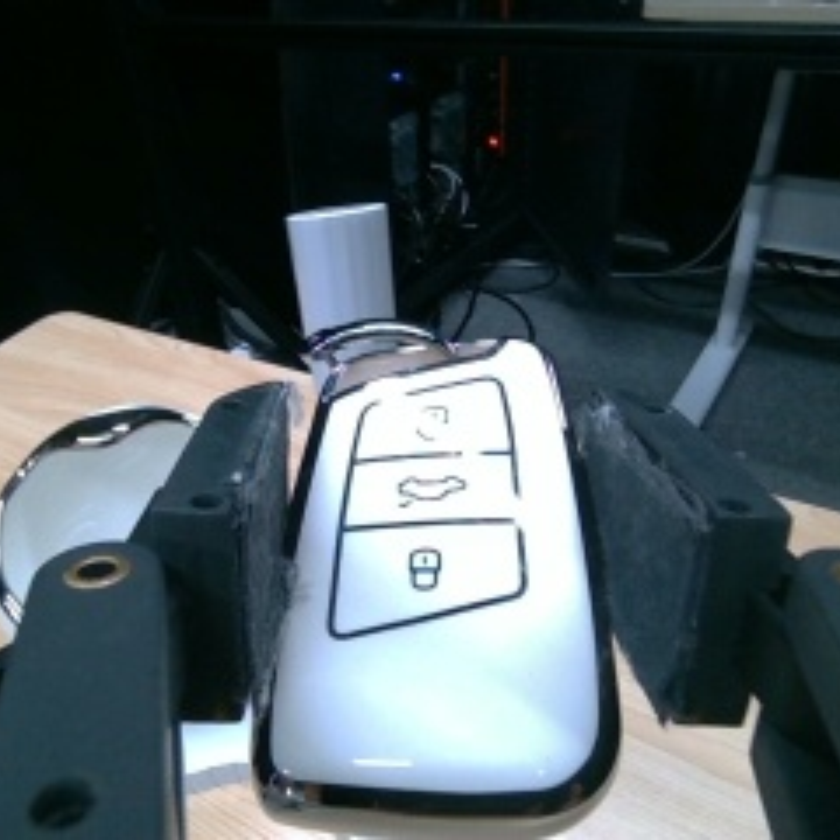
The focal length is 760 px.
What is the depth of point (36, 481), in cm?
33.7
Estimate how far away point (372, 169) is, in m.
1.509
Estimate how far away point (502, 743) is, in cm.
7.8
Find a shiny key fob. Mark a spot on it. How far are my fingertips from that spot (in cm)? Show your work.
Where the fingertips would meet: at (433, 463), depth ~ 11.2 cm
Shiny key fob: at (439, 726), depth ~ 7.9 cm
Ahead = object depth - fingertip depth = 7.9 - 11.2 = -3.3 cm
Right of the fingertips ~ -0.2 cm
Down from the fingertips ~ 2.6 cm
Distance = sqrt(ahead**2 + right**2 + down**2) = sqrt((-3.3)**2 + (-0.2)**2 + 2.6**2) = 4.2 cm
